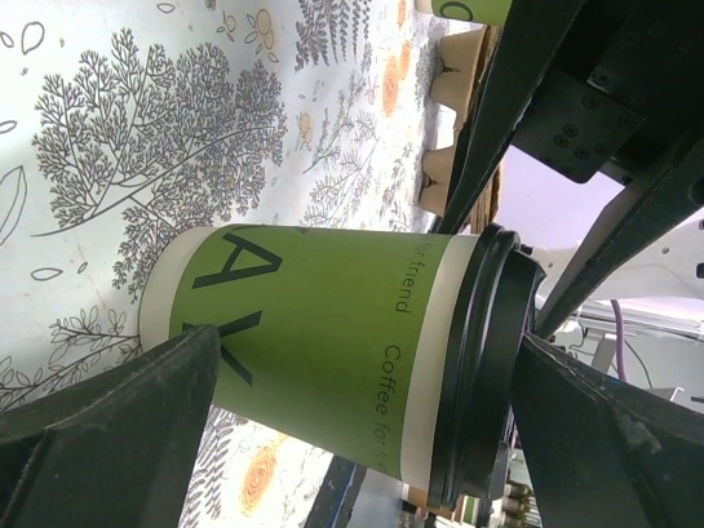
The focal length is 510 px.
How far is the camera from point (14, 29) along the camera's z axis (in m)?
0.115

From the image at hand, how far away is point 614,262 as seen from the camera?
175mm

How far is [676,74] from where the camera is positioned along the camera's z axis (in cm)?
16.1

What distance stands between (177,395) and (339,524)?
0.406m

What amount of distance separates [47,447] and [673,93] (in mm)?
197

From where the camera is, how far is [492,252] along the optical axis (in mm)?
137

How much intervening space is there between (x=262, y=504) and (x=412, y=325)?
21.3 centimetres

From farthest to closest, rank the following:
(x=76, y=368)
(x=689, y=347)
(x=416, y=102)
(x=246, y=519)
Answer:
(x=689, y=347) → (x=416, y=102) → (x=246, y=519) → (x=76, y=368)

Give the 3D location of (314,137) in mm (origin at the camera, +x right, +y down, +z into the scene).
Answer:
(-20, -68, 276)

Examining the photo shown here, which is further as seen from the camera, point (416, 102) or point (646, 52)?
point (416, 102)

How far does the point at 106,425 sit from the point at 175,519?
45 mm

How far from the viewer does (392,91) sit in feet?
1.303

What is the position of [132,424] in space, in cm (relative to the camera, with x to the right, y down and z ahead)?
(-4.1, 3.0, 9.5)

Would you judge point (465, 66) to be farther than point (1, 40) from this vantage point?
Yes

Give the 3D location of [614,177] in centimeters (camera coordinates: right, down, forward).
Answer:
(11.5, -3.8, 21.8)

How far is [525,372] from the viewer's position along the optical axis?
0.125m

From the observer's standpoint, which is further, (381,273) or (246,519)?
(246,519)

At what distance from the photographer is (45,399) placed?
9.0 cm

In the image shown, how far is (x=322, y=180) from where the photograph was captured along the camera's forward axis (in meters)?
0.295

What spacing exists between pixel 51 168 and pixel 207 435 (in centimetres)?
13.5

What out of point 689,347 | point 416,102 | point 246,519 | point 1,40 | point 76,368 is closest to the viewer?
point 1,40

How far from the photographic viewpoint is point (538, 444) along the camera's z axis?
4.54 inches

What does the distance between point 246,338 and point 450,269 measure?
0.206ft
